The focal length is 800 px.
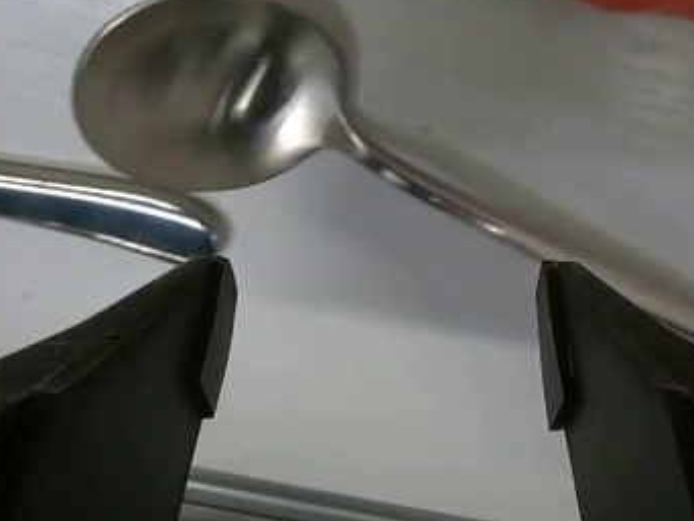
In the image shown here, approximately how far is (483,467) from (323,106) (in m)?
0.13

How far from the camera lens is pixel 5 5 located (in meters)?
0.16

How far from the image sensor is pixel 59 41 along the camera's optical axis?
161 mm

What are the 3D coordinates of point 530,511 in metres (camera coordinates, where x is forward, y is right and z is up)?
(0.250, 0.057, -0.077)

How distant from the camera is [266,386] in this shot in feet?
0.74

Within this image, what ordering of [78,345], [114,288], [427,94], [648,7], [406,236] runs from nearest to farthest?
[78,345]
[648,7]
[427,94]
[406,236]
[114,288]

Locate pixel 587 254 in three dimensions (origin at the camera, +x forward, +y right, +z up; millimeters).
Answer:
(181, 56, 1)

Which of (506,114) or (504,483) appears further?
(504,483)

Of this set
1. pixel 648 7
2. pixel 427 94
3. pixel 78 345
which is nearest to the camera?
pixel 78 345

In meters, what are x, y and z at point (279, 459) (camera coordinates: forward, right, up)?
(0.247, -0.020, -0.058)

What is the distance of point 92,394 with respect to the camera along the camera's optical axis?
98 millimetres

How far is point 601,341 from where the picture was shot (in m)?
0.11

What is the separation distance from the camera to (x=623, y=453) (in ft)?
0.32

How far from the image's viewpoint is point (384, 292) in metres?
0.20

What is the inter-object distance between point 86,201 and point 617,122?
11.9 cm

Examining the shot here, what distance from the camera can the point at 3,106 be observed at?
6.83 inches

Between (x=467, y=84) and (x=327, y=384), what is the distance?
9.9 centimetres

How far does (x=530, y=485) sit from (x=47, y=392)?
0.18 meters

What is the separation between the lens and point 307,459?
245mm

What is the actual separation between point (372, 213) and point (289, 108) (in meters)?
0.04

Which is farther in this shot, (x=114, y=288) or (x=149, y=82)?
(x=114, y=288)

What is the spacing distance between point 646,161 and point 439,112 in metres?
0.04

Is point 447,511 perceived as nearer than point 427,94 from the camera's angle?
No
